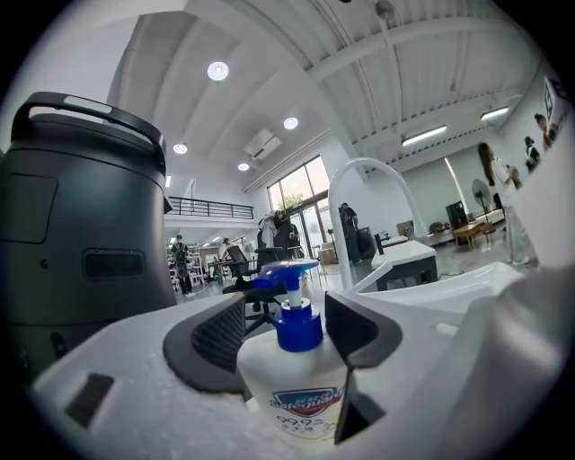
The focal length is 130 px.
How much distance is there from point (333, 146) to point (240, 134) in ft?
12.187

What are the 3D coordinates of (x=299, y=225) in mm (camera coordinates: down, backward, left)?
(-72, -5865, -507)

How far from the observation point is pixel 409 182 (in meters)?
3.367

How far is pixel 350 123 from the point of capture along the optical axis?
2.004 meters

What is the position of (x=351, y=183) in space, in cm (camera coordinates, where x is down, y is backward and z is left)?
(-154.8, -441.5, -224.5)

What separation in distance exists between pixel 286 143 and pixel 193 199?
4.619 m

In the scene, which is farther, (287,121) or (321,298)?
(287,121)

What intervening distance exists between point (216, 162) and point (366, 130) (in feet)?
19.999

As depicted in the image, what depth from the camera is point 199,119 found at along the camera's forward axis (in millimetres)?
3445

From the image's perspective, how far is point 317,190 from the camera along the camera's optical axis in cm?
539.1

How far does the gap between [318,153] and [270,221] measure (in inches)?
199.35

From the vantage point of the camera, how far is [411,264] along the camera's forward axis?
641 mm

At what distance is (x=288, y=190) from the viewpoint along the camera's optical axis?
6232 millimetres

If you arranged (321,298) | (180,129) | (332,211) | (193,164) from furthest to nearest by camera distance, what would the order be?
1. (193,164)
2. (180,129)
3. (321,298)
4. (332,211)

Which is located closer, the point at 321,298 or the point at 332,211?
the point at 332,211

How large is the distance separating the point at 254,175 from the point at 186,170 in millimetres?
3241

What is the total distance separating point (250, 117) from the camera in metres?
3.993

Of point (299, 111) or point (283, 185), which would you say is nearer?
point (299, 111)

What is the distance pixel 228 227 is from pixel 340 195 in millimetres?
4815

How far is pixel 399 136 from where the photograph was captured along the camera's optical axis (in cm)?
211.5

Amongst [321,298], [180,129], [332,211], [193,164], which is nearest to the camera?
[332,211]

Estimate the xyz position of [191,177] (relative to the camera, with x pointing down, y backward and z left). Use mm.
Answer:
(-2109, -4830, 4030)

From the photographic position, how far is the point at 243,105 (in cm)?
346.2
